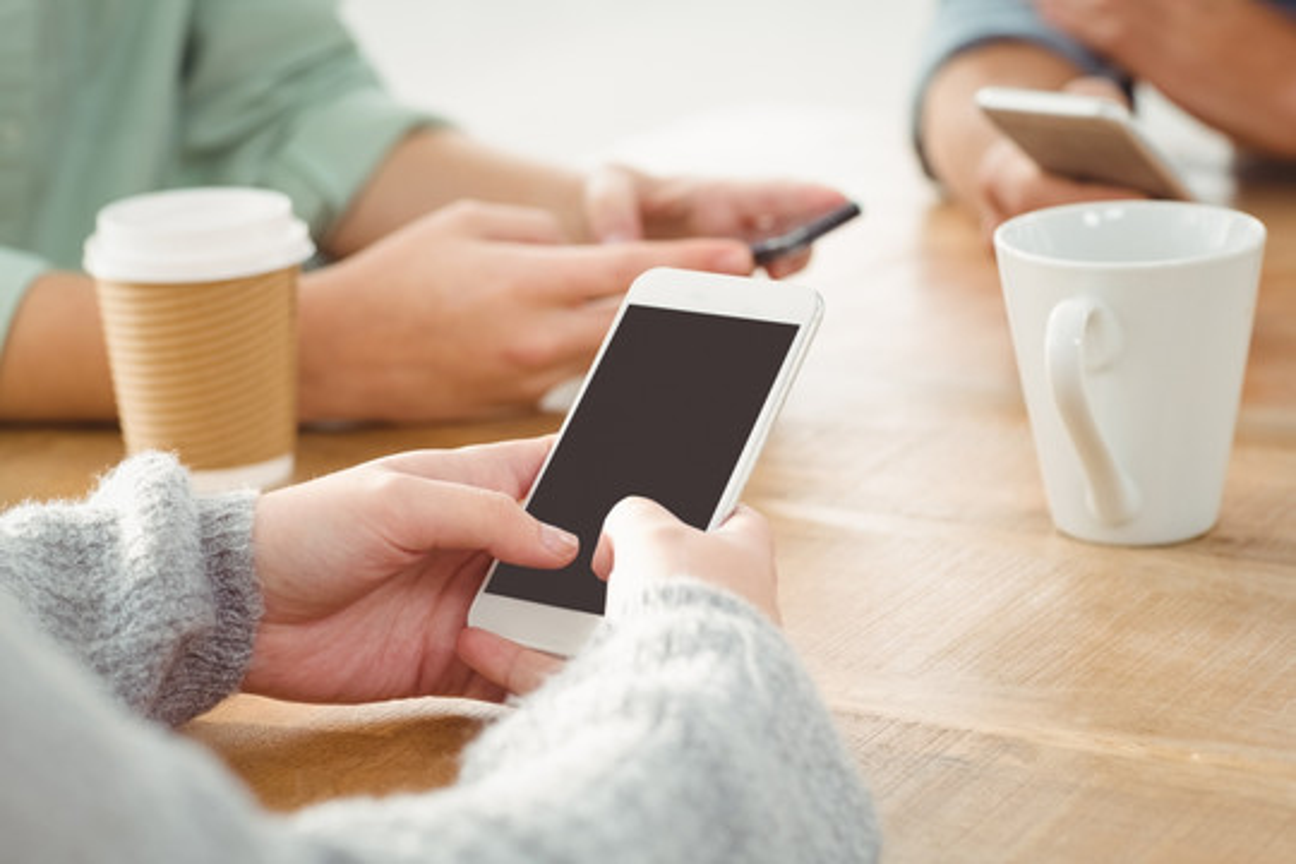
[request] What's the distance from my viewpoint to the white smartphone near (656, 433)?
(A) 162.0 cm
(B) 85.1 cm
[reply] B
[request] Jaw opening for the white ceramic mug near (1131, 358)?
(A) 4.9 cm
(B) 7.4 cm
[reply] B
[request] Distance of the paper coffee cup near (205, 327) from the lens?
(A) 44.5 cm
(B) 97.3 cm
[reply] B
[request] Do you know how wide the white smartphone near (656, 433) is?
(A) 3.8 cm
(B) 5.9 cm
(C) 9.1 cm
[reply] B
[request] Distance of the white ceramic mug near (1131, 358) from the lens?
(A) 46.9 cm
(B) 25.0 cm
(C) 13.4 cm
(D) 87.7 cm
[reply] D
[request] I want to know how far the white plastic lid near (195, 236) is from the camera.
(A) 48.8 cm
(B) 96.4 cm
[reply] B
